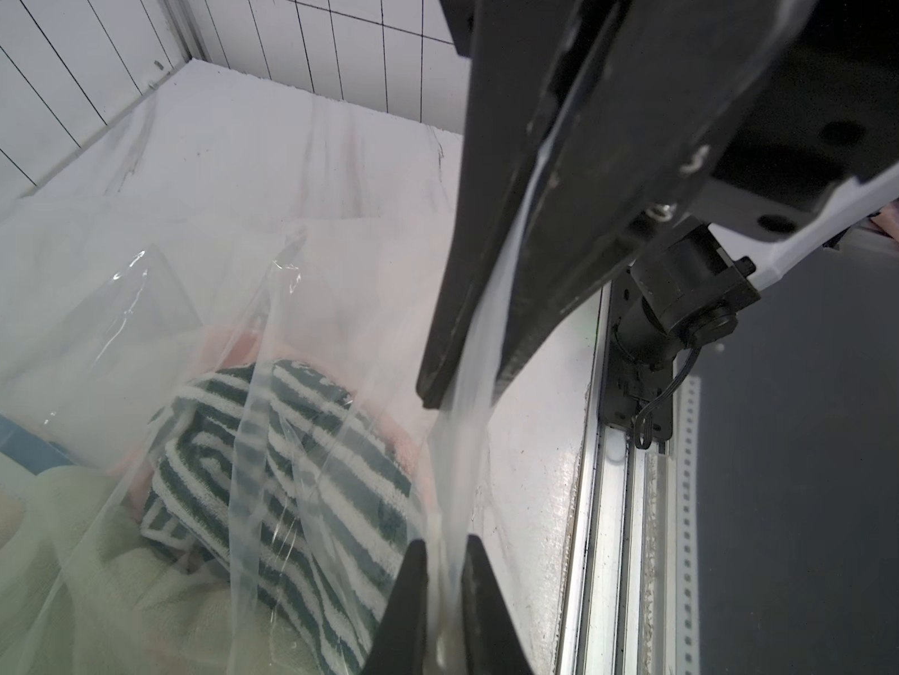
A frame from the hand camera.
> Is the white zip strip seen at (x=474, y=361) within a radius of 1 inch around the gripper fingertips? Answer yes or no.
No
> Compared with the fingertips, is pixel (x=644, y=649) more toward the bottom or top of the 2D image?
Bottom
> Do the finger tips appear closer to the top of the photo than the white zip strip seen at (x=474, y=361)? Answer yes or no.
No
